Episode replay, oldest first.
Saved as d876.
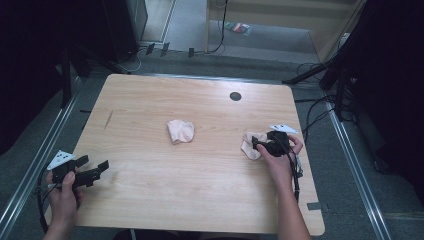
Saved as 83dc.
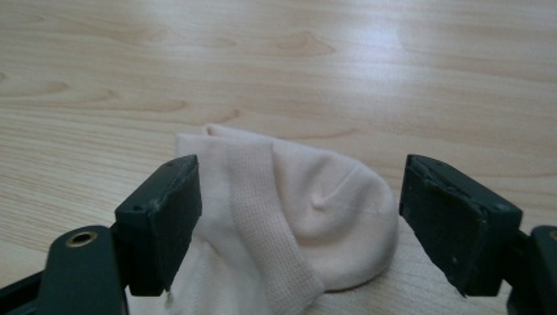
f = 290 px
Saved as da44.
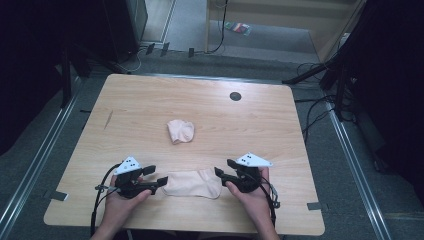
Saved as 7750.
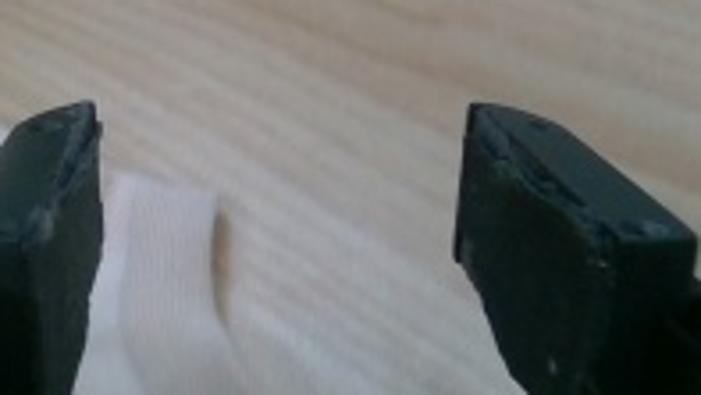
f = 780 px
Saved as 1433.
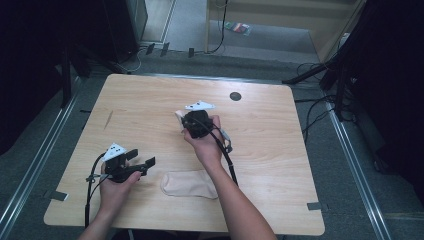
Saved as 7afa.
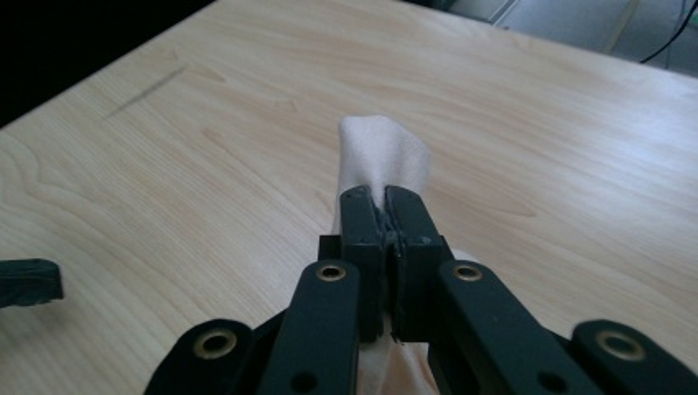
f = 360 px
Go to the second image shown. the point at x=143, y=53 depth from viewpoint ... 195 mm
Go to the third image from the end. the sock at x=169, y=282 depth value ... 158 mm
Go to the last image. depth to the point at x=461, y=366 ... 69 mm
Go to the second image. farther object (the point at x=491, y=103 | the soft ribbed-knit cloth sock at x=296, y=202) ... the point at x=491, y=103
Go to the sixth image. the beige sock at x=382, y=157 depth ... 132 mm
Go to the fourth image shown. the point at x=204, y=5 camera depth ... 203 mm
